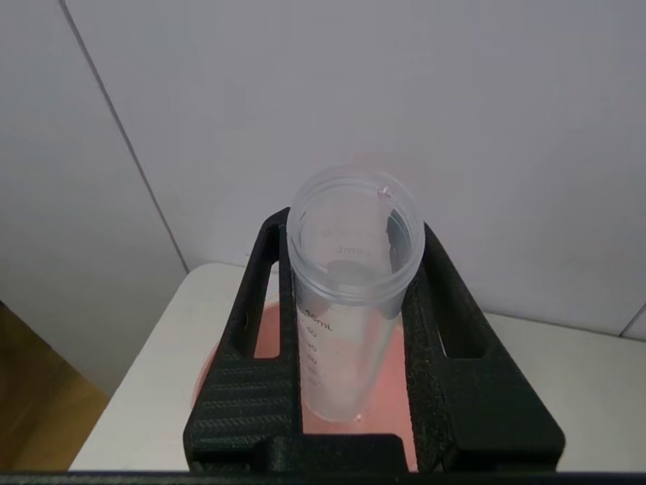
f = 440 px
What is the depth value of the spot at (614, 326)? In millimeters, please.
About 353 mm from the camera.
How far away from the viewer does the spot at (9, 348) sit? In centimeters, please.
Around 131.4 cm.
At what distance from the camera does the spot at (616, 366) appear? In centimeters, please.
34.0 cm or so.
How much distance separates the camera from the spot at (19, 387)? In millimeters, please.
That's 1219 mm.
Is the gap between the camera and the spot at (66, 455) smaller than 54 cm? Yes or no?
No
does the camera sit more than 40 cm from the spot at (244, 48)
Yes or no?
No
